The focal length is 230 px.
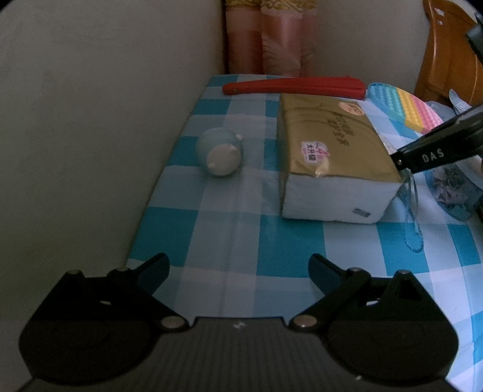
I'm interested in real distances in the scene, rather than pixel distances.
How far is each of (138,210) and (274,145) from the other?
0.169 metres

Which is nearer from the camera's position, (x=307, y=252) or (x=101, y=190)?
(x=101, y=190)

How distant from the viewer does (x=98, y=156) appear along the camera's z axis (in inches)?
5.13

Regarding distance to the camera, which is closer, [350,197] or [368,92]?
[350,197]

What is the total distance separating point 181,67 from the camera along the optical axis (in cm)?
25.5

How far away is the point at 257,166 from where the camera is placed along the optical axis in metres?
0.237

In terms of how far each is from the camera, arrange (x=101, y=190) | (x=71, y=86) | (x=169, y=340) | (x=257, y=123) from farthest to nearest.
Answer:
(x=257, y=123) > (x=101, y=190) > (x=71, y=86) > (x=169, y=340)

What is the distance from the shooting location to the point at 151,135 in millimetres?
206

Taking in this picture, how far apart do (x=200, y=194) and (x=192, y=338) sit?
172mm

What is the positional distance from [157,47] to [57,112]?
0.146 m

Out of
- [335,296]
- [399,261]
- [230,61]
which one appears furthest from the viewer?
[230,61]

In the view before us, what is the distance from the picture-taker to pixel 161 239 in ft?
0.602

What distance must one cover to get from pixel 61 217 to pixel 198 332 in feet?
0.346

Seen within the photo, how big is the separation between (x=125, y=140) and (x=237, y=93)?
0.250m

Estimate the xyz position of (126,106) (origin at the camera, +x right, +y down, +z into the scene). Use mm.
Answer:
(-92, -78, 154)

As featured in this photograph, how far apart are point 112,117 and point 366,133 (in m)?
0.211

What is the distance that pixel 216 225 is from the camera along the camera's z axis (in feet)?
0.627

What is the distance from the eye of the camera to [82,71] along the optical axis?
0.095 metres

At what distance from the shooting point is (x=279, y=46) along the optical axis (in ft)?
1.351

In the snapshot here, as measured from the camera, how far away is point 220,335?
5.2 cm

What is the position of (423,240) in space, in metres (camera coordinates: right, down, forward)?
(0.187, 0.039, 0.169)

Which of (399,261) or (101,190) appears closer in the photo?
(101,190)

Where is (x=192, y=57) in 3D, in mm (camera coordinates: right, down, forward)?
(-71, -224, 290)
